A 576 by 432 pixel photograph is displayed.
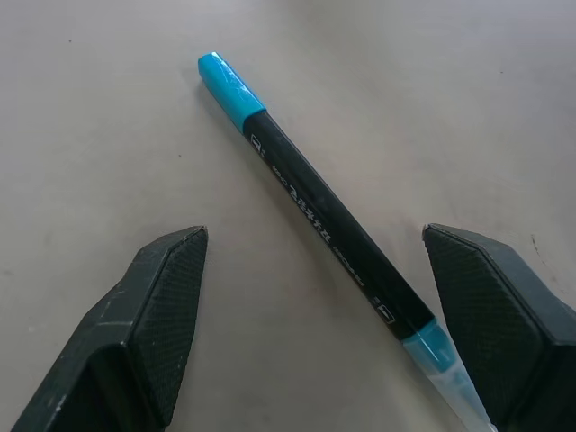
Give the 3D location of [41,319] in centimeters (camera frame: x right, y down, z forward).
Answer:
(-6.4, 2.7, 9.0)

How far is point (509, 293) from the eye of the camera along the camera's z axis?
64 mm

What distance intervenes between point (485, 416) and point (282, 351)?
55 mm

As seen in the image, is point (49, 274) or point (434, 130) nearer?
point (49, 274)

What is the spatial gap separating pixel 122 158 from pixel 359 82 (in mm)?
95

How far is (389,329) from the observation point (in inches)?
3.95

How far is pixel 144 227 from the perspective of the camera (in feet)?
0.341

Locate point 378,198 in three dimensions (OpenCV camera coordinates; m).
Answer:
(0.031, -0.006, 0.118)

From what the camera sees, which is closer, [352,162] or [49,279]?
[49,279]

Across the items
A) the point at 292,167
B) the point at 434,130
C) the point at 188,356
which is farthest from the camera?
the point at 434,130

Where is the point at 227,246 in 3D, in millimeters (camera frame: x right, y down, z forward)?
(-18, 9, 106)

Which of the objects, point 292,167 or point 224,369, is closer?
point 224,369

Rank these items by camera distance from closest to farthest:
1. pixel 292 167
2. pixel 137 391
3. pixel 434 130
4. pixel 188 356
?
pixel 137 391 < pixel 188 356 < pixel 292 167 < pixel 434 130

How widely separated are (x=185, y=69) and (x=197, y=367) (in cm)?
10.7

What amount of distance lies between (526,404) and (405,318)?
38 mm

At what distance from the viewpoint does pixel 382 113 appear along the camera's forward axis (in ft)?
0.447

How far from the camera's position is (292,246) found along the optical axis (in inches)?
4.33

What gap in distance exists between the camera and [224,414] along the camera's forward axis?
0.085 m

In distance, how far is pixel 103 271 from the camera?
0.096 meters

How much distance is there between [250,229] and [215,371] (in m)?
0.041

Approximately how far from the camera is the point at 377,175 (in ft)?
0.400

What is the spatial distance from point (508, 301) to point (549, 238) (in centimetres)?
7.5

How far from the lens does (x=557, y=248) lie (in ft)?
0.386
